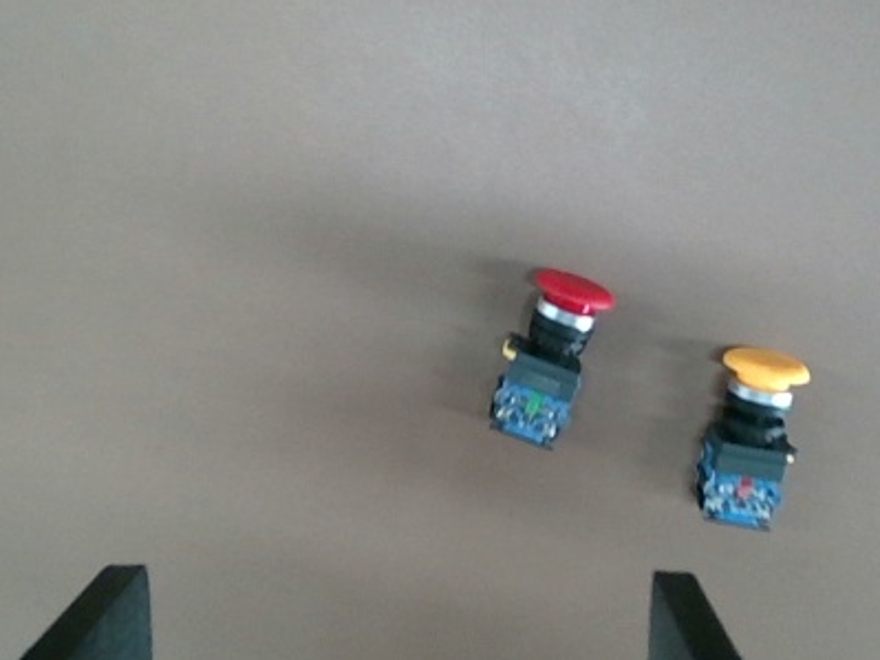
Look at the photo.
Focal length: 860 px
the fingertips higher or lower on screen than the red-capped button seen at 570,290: lower
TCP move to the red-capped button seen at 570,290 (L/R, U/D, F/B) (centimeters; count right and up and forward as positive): [6.1, 2.9, 23.0]
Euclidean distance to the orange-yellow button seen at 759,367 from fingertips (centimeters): 26.7
